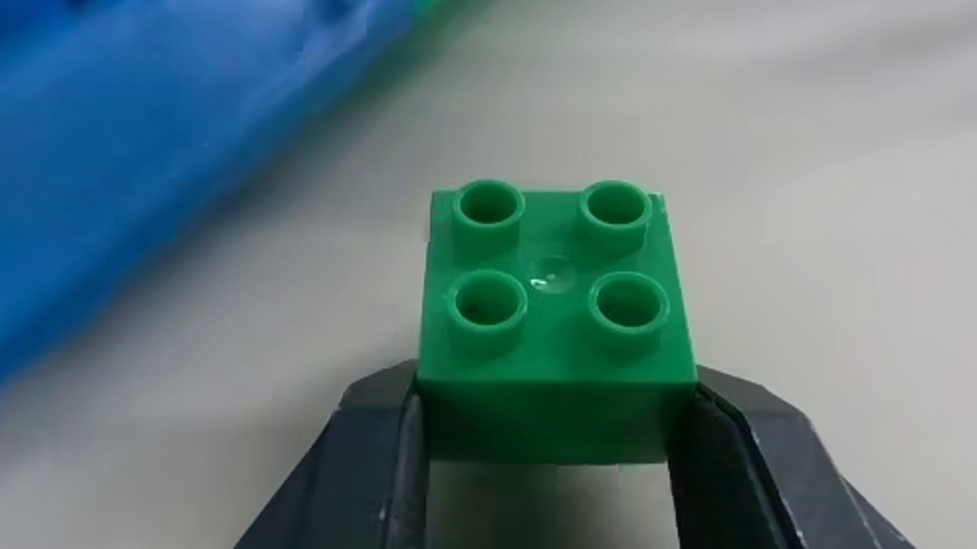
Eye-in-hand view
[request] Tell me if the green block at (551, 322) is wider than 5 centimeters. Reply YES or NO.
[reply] NO
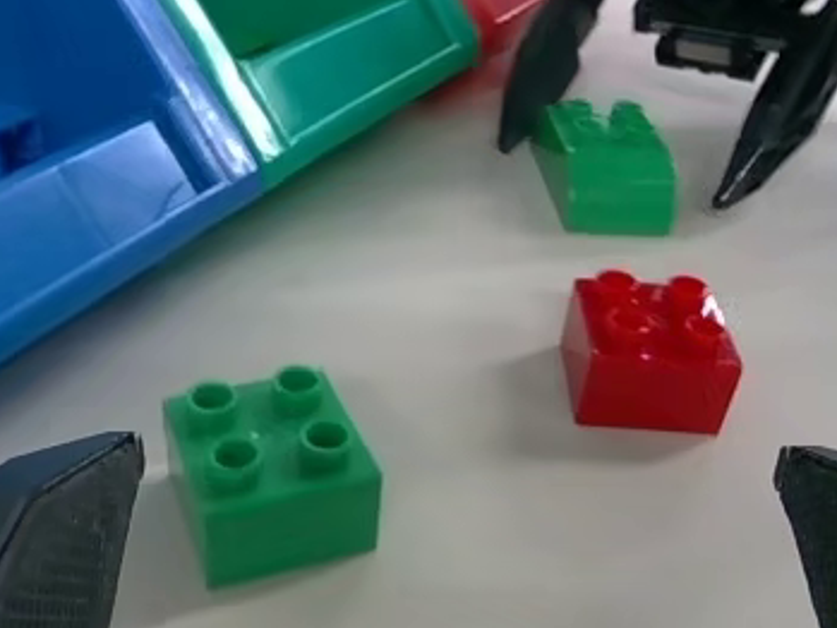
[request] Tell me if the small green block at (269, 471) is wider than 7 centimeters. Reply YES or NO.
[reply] NO
